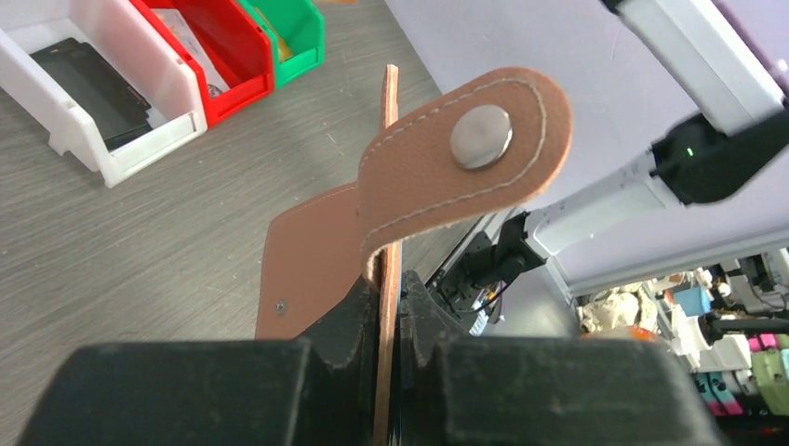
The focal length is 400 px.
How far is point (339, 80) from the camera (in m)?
0.664
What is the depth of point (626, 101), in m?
0.738
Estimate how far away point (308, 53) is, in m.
0.568
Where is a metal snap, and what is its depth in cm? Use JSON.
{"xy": [465, 158], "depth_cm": 8.9}
